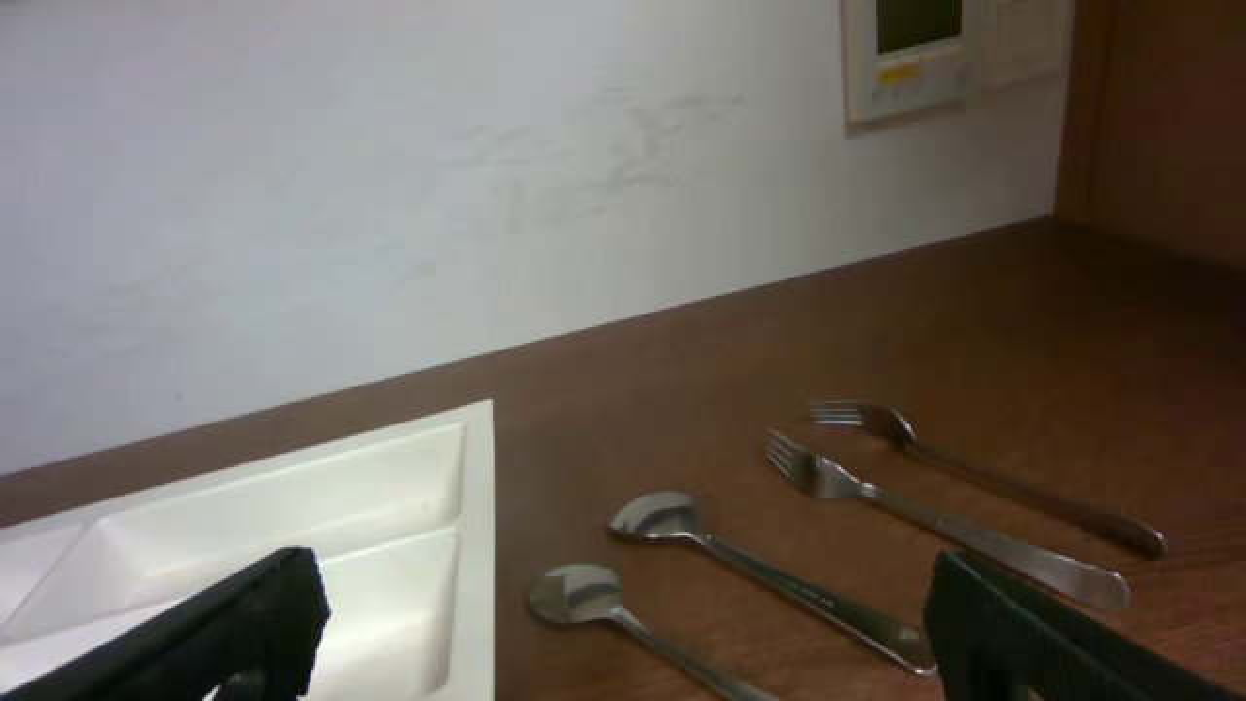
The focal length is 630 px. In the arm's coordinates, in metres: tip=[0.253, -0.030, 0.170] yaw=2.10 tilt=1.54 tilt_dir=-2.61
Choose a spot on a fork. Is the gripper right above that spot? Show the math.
Fork: pixel (1093, 585)
Where the gripper would land: below the picture
Offset right in the picture: about 0.177 m
Offset up in the picture: about 0.133 m
Picture right, in the arm's axes = (cos(yaw), sin(yaw)) = (cos(2.10), sin(2.10)) = (-0.505, 0.863)
Picture up, in the arm's axes = (-sin(yaw), cos(yaw)) = (-0.863, -0.505)
Move = offset right * picture right + offset up * picture up = 0.177 * (-0.505, 0.863) + 0.133 * (-0.863, -0.505) = (-0.204, 0.086) m
Target = tip + move = (0.253, -0.030) + (-0.204, 0.086) = (0.049, 0.056) m
Length of the move = sqrt((-0.204)^2 + 0.086^2) = 0.221 m
Lined up (within 0.02 m)? 0.221 >= 0.02, so no
